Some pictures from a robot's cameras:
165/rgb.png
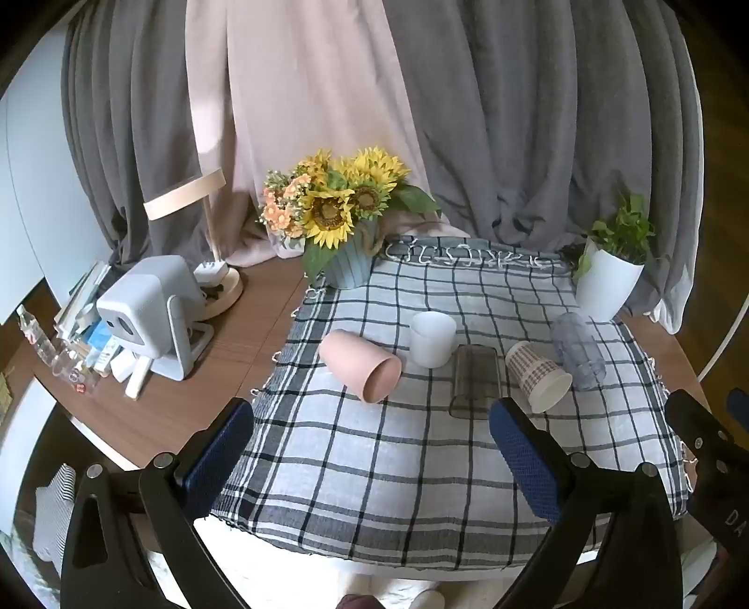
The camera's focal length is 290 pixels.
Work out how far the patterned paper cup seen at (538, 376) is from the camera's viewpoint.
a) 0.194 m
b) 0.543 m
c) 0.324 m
c)
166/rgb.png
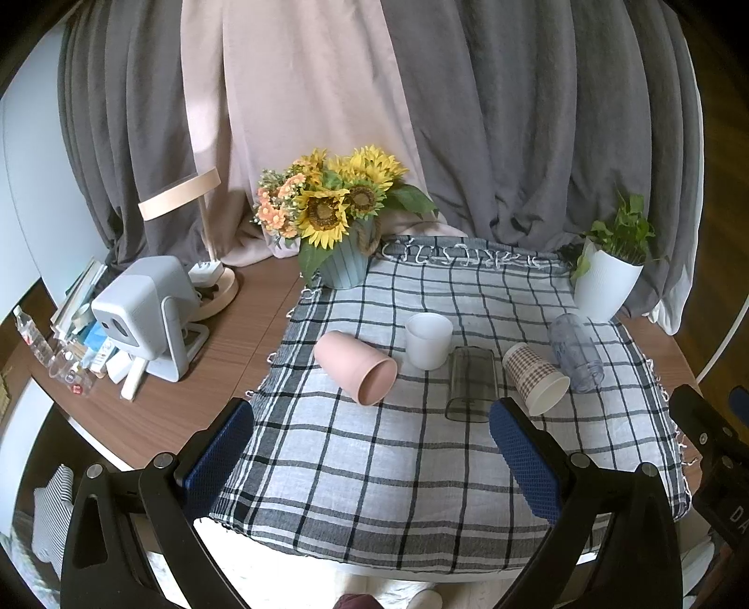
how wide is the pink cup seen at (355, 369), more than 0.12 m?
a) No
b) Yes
a)
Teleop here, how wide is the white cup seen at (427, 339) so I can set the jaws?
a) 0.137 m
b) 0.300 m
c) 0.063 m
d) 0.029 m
c)
